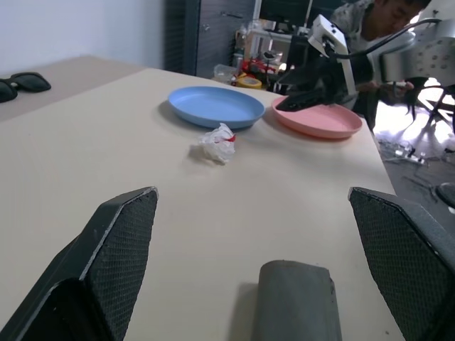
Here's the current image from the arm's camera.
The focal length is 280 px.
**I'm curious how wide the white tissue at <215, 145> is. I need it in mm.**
50 mm

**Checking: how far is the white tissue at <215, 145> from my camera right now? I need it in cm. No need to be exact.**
40 cm

